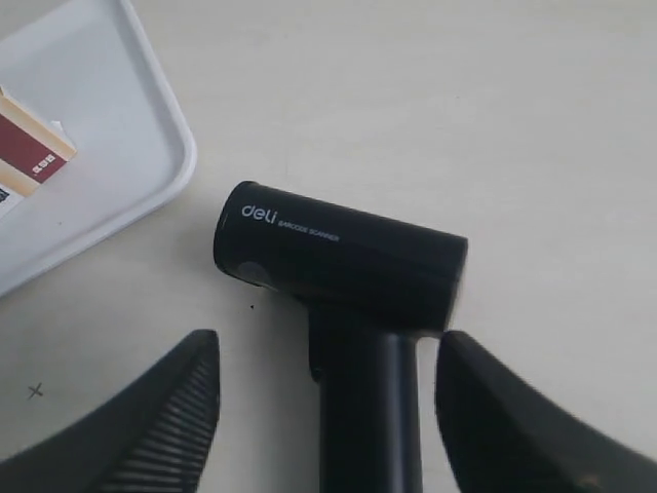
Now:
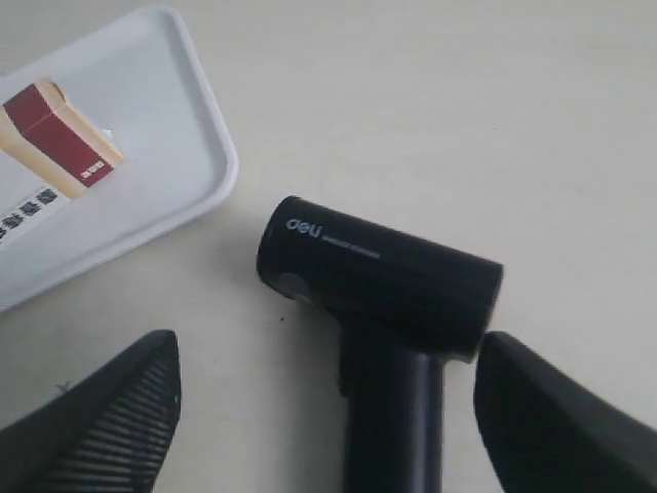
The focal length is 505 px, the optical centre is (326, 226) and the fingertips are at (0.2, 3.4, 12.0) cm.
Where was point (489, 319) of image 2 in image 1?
[455, 295]
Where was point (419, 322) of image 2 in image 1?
[387, 303]
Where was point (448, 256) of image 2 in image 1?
[410, 234]
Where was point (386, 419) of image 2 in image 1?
[360, 404]
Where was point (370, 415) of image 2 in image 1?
[343, 401]
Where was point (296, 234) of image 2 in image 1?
[251, 221]
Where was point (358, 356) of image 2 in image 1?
[327, 342]
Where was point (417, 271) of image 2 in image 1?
[379, 252]
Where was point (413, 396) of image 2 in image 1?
[385, 380]
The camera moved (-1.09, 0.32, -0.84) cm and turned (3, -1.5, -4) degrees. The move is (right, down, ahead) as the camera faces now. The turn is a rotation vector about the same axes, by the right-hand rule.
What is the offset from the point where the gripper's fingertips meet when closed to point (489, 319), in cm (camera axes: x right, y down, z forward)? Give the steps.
Match in image 1: (455, 295)
Lens distortion: small
Without the rotation = (455, 295) rotated by (-3, 1.5, 4) degrees = (464, 332)
Shift in x = 464 - 489 = -25 px
Pixels from centre = 464 - 326 = 138 px
Depth = (focal length * move right - pixels from centre * move ahead) / shift = (505 * (-1.09) - 138 * (-0.84)) / (-25) = (-550.45 - (-115.92)) / (-25) = -434.53 / (-25) = 17.4 cm
Right of the camera = (x - centre x) * depth / focal length = (489 - 326) * 17.4 / 505 = 5.6 cm
Down from the camera = (y - centre y) * depth / focal length = (319 - 226) * 17.4 / 505 = 3.2 cm
Offset = (right, down, depth) - fingertips = (5.6, 3.2, 17.4) - (0.2, 3.4, 12.0) = (5.4, -0.2, 5.4) cm
Between the fingers? no
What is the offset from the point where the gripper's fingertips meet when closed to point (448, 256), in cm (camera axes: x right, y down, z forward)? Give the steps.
Match in image 1: (410, 234)
Lens distortion: small
Without the rotation = (410, 234) rotated by (-3, 1.5, 4) degrees = (422, 267)
Shift in x = 422 - 448 = -26 px
Pixels from centre = 422 - 326 = 96 px
Depth = (focal length * move right - pixels from centre * move ahead) / shift = (505 * (-1.09) - 96 * (-0.84)) / (-26) = (-550.45 - (-80.64)) / (-26) = -469.81 / (-26) = 18.1 cm
Right of the camera = (x - centre x) * depth / focal length = (448 - 326) * 18.1 / 505 = 4.4 cm
Down from the camera = (y - centre y) * depth / focal length = (256 - 226) * 18.1 / 505 = 1.1 cm
Offset = (right, down, depth) - fingertips = (4.4, 1.1, 18.1) - (0.2, 3.4, 12.0) = (4.2, -2.3, 6.1) cm
Between the fingers? no
